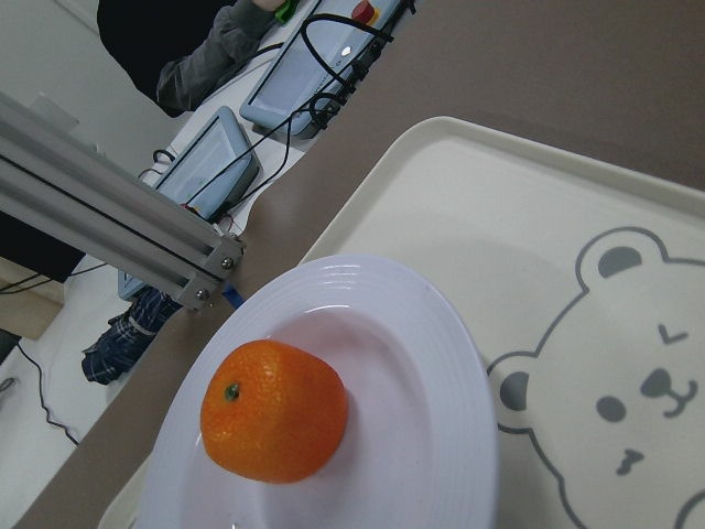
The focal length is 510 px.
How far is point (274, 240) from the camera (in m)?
0.399
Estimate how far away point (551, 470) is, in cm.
19.5
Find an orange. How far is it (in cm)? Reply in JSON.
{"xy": [275, 401], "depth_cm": 20.6}
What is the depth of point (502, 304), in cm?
24.3
